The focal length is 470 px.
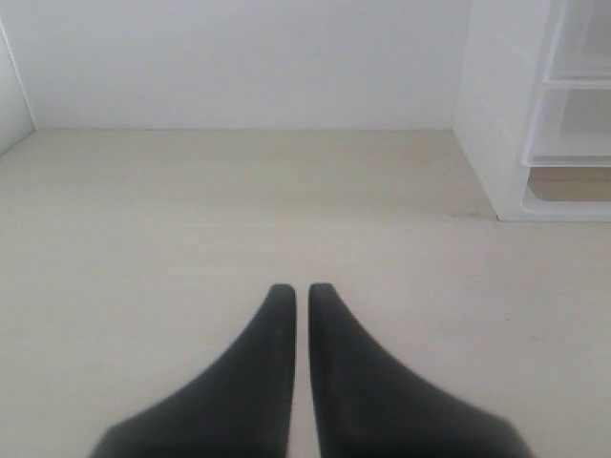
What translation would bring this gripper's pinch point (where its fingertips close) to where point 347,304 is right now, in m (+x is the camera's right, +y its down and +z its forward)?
(0.033, 0.045, 0.251)

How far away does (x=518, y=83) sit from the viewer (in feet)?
1.410

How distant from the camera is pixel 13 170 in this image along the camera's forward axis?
58.4 centimetres

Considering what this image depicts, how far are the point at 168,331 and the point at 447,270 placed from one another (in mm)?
233

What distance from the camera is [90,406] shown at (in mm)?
300

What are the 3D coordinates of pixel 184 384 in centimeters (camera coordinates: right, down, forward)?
(-7.8, 11.6, 31.1)

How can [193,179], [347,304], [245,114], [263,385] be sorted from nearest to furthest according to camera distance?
1. [263,385]
2. [347,304]
3. [193,179]
4. [245,114]

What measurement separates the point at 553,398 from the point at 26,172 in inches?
23.28

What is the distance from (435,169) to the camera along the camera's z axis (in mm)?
560

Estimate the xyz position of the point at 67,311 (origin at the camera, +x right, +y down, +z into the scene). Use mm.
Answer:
(-185, 81, 372)

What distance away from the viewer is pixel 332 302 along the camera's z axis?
10.2 centimetres

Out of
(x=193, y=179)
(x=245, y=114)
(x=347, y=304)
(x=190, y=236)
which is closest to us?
(x=347, y=304)

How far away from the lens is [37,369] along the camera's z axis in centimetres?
32.5

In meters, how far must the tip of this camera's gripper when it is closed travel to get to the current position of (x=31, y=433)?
0.256

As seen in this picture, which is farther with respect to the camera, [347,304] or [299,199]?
[299,199]

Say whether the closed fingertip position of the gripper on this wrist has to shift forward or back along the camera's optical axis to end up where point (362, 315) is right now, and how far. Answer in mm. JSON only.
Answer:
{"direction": "forward", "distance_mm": 240}

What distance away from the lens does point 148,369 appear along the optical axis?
32.2 centimetres

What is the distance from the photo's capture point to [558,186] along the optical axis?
487mm

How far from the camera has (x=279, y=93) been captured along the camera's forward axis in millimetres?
639

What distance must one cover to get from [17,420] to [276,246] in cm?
23.0

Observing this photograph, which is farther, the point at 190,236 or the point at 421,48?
the point at 421,48

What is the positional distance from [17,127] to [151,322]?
0.454m

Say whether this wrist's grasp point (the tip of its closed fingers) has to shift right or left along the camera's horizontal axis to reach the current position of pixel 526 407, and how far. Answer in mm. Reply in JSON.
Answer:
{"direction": "right", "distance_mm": 136}

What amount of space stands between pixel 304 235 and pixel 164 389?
0.632ft

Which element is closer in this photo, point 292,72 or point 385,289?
point 385,289

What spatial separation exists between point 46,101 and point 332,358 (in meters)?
0.719

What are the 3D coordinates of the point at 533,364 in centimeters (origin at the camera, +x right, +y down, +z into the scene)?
(15.5, 10.5, 32.0)
